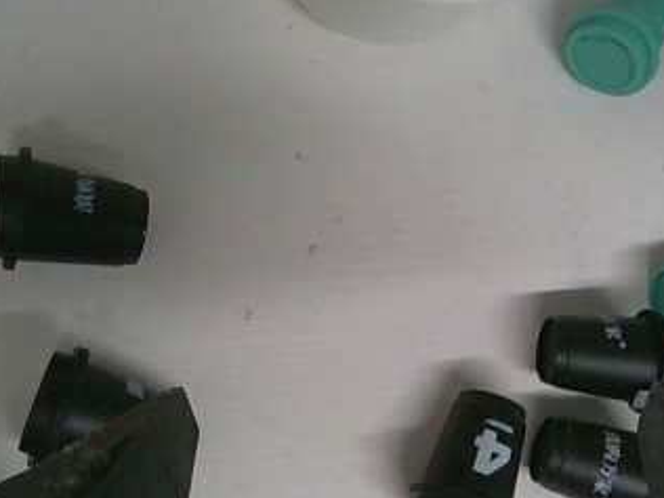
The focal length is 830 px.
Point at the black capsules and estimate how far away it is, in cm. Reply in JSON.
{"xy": [70, 211], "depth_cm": 23.5}
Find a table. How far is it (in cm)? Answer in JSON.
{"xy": [318, 198], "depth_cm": 28.6}
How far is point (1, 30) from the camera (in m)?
0.263
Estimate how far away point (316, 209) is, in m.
0.285
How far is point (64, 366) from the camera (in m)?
0.235
